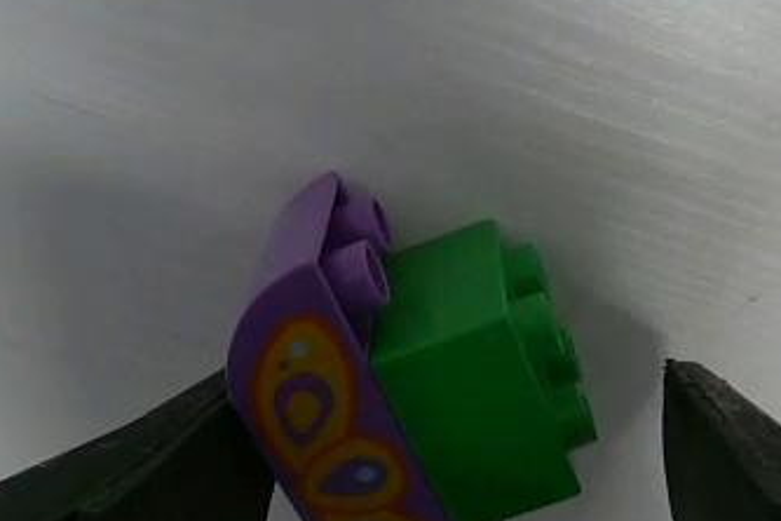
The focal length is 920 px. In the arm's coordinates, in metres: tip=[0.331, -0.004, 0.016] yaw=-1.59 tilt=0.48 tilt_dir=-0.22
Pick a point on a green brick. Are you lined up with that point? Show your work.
Green brick: pixel (474, 355)
Spot straight below the gripper: (467, 379)
Error right in the picture: about 0.000 m
Error up in the picture: about 0.021 m
Picture right, in the arm's axes = (cos(yaw), sin(yaw)) = (cos(-1.59), sin(-1.59)) = (-0.019, -1.000)
Picture up, in the arm's axes = (-sin(yaw), cos(yaw)) = (1.000, -0.019)
Move = error right * picture right + error up * picture up = 0.000 * (-0.019, -1.000) + 0.021 * (1.000, -0.019) = (0.021, 0.000) m
New position = tip + move = (0.331, -0.004) + (0.021, 0.000) = (0.352, -0.004) m
Distance to move = sqrt(0.021^2 + 0.000^2) = 0.021 m
Lined up (within 0.02 m)? 0.021 >= 0.02, so no
